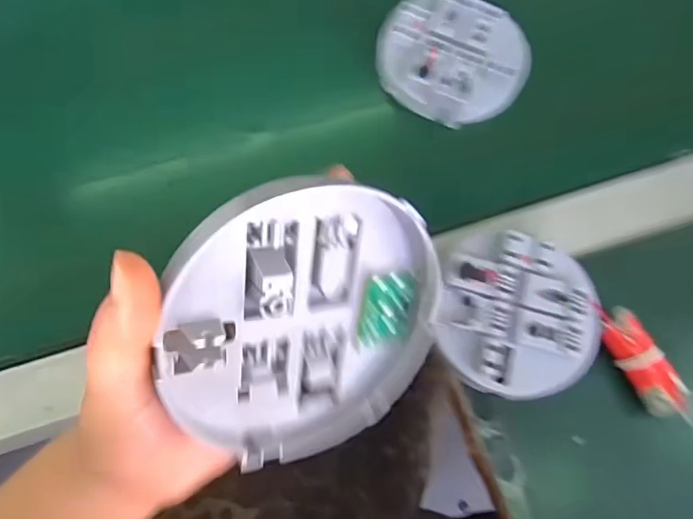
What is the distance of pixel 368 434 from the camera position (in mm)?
486

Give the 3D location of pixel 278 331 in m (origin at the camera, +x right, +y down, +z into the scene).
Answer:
(-0.025, 0.027, 0.185)

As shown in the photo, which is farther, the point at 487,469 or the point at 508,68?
the point at 508,68

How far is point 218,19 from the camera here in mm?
582

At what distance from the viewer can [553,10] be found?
1.015 metres

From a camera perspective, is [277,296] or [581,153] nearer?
[277,296]

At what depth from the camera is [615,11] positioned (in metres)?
0.922

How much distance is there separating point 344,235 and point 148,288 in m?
0.069

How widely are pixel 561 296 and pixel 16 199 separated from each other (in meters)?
0.793

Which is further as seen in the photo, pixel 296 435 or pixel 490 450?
pixel 490 450

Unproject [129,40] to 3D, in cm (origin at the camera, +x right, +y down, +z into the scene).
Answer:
(-24.0, -23.9, 57.6)

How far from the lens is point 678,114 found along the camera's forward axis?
2.722ft

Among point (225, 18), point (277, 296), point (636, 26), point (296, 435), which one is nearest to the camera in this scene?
point (277, 296)

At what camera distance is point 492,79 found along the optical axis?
392mm

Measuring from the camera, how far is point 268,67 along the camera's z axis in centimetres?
62.2

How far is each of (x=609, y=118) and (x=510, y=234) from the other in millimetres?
723

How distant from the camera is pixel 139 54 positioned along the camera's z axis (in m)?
0.580

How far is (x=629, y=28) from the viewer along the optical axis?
90.4cm

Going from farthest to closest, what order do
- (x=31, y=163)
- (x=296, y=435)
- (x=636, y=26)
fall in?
(x=636, y=26)
(x=31, y=163)
(x=296, y=435)

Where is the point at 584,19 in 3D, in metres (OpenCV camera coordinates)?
(0.407, -0.410, 0.968)

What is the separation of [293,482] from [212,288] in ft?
1.114

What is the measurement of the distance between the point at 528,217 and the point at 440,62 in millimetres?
127

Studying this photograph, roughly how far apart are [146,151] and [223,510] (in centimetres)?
41.7
